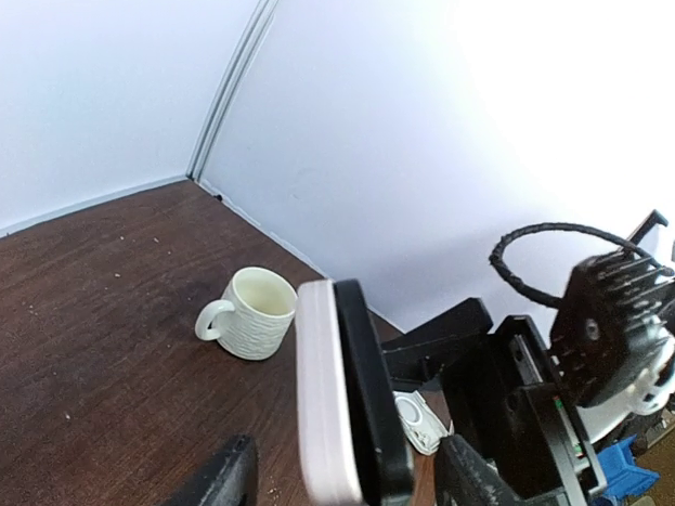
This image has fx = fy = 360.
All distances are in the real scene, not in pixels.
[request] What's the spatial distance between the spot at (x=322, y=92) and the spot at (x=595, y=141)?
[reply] It comes to 518 millimeters.
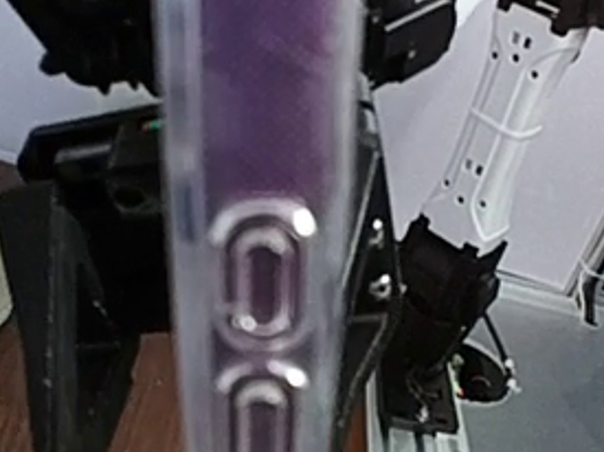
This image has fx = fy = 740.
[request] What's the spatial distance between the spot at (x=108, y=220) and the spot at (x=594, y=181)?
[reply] It comes to 740 millimeters.
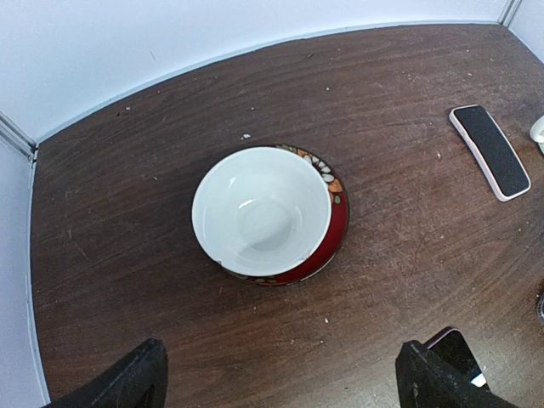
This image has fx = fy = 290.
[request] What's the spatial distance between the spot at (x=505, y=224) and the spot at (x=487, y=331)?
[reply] It comes to 138 millimeters.
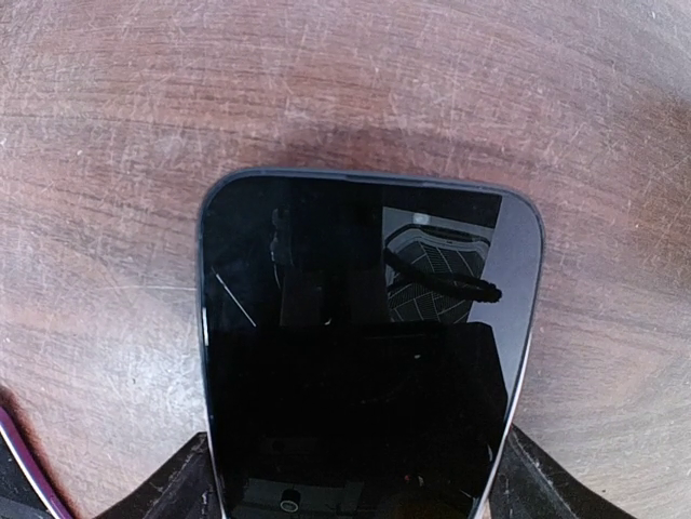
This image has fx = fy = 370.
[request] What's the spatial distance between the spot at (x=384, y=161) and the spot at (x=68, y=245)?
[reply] It comes to 95 millimeters.
